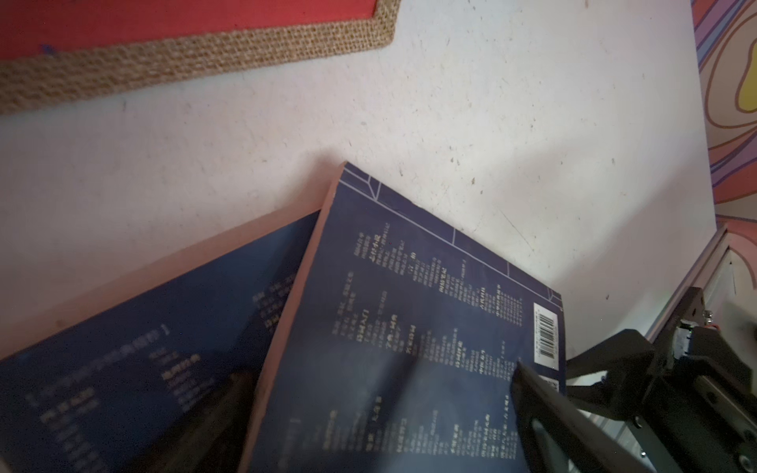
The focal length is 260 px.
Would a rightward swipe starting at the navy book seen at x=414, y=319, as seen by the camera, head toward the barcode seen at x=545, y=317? Yes
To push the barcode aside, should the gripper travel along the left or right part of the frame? Right
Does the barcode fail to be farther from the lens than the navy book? No
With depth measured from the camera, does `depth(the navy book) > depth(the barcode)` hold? No
